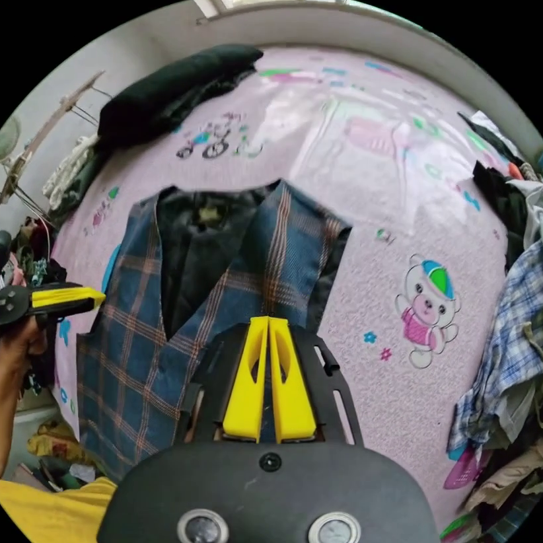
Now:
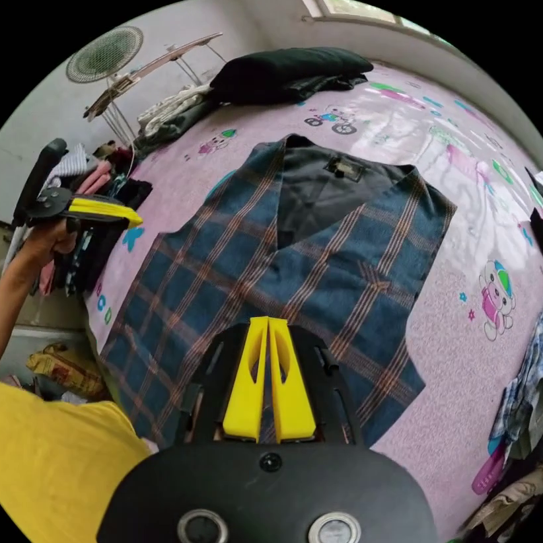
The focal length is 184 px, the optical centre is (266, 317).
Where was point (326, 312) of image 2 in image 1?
hidden
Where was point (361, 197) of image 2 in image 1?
[226, 252]
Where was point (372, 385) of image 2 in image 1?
hidden
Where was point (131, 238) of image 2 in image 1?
[64, 332]
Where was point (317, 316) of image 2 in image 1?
hidden
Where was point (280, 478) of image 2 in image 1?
on the gripper
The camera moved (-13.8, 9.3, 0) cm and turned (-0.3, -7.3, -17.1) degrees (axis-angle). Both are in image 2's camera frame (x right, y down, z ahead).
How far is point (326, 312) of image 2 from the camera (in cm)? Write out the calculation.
Same point in image 1: hidden, so can't triangulate
Depth by eye ~ 20.7 cm
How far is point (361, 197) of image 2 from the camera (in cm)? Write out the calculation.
Same point in image 1: (226, 252)
Lens distortion: too large to triangulate
Depth by eye ~ 22.4 cm
